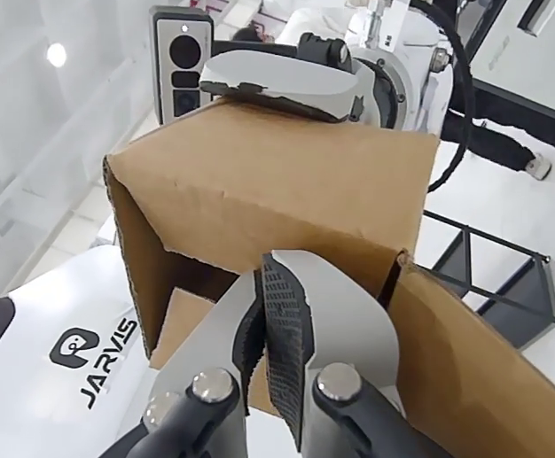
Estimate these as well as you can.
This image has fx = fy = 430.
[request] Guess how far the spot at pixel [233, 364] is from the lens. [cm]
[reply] 9.0 centimeters.
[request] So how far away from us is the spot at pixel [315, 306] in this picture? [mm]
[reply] 94 millimeters.
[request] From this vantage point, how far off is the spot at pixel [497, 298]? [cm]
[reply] 168.5 centimeters.
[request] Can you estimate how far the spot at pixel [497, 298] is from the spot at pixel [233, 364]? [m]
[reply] 1.856 meters.
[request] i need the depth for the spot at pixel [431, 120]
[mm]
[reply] 379 millimeters.
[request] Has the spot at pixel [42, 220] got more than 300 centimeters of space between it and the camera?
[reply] Yes.
